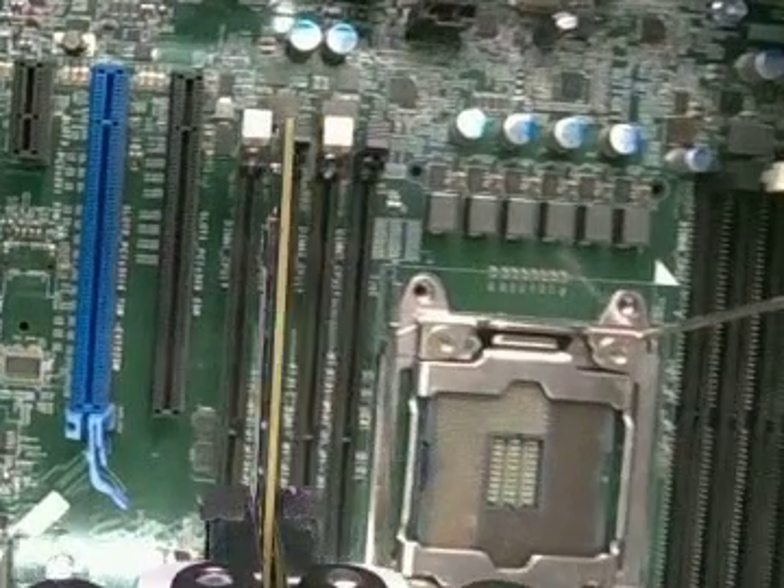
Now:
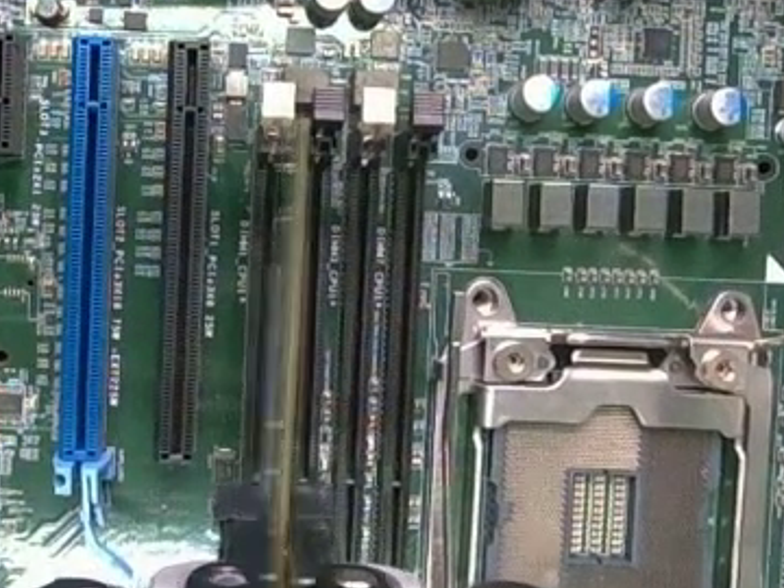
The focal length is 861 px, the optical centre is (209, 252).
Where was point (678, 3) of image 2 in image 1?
[590, 52]
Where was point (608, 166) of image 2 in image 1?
[529, 184]
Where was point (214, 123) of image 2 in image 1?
[205, 139]
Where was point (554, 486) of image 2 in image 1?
[476, 446]
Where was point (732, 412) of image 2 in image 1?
[623, 389]
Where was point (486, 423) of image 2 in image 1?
[421, 393]
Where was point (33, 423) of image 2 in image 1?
[49, 382]
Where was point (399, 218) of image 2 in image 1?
[354, 222]
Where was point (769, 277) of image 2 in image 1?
[658, 280]
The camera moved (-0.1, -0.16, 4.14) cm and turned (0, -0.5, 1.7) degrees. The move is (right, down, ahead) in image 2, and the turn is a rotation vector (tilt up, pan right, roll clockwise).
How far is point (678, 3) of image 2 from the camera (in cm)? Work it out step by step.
Match in image 1: (590, 52)
Lens distortion: small
With the camera's turn undone = (590, 52) rotated by (0, 0.5, -1.7) degrees = (593, 40)
Shift in x = 593 - 678 = -85 px
Pixels from centre = 593 - 209 = 384 px
Depth = (focal length * move right - pixels from centre * move ahead) / shift = (861 * (-0.1) - 384 * 4.14) / (-85) = (-86.1 - 1589.76) / (-85) = -1675.86 / (-85) = 19.7 cm
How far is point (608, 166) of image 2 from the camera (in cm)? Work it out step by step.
Match in image 1: (529, 184)
Lens distortion: small
With the camera's turn undone = (529, 184) rotated by (0, 0.5, -1.7) degrees = (535, 174)
Shift in x = 535 - 608 = -73 px
Pixels from centre = 535 - 209 = 326 px
Depth = (focal length * move right - pixels from centre * move ahead) / shift = (861 * (-0.1) - 326 * 4.14) / (-73) = (-86.1 - 1349.64) / (-73) = -1435.74 / (-73) = 19.7 cm
